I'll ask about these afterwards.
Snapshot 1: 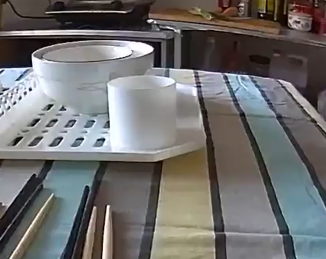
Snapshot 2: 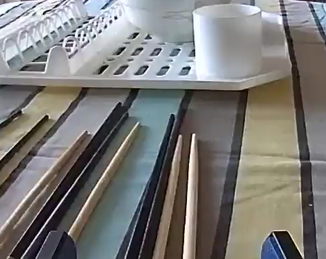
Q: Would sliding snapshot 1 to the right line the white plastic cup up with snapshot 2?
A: yes
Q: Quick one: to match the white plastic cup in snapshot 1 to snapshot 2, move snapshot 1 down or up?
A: up
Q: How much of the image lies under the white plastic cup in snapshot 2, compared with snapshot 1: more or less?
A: more
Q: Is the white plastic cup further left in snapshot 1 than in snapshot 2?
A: yes
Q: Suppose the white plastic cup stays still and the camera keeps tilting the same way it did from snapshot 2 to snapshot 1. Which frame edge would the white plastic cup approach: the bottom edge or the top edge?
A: the bottom edge
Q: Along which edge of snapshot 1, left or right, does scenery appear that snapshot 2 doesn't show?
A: right
